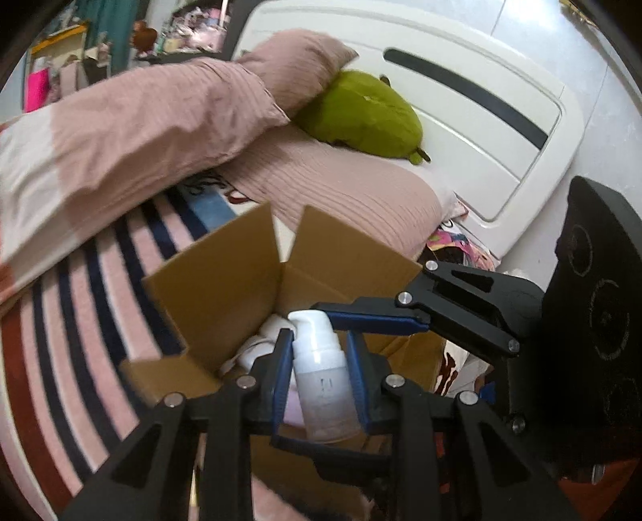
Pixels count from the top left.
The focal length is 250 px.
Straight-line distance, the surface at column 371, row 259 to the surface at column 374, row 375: 14.1 cm.
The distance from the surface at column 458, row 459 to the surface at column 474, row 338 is 5.7 cm.
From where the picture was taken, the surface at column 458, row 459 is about 4.9 cm away.
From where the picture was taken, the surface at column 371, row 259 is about 21.4 cm away.
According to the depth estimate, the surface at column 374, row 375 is 8.4 cm from the camera.
